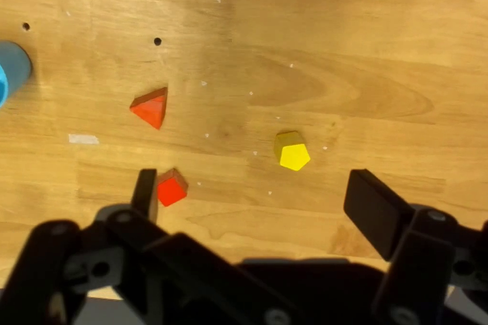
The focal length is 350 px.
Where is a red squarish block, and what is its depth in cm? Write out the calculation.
Location: (172, 186)
Edge pixels: (163, 173), (178, 200)
Size in pixels = sqrt((178 - 163)^2 + (200 - 173)^2) = 31 px
Real size: about 4.5 cm
Distance = focal length * real size / size in pixels = 350 * 4.5 / 31 = 50.8 cm
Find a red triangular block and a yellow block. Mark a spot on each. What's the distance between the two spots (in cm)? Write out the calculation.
Red triangular block: pixel (146, 106), depth: about 45.0 cm
Yellow block: pixel (289, 146), depth: about 46.9 cm
Offset in the image plane: about 19.5 cm
Depth offset = 46.9 - 45.0 = 1.9 cm
Distance = sqrt(offset in the image plane^2 + depth offset^2) = sqrt(19.5^2 + 1.9^2) = 19.6 cm
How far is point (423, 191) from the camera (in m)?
0.528
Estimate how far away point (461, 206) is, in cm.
53.6
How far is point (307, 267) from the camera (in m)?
0.094
